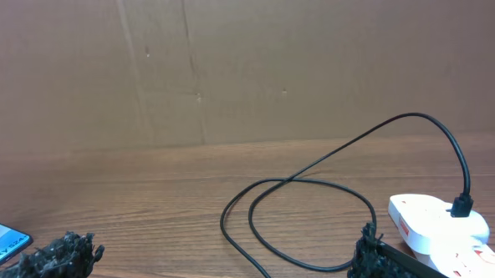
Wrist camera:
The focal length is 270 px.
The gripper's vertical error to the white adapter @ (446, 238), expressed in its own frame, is 0.118 m down.
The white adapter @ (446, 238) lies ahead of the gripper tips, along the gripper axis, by 0.133 m.
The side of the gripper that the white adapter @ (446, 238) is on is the right.
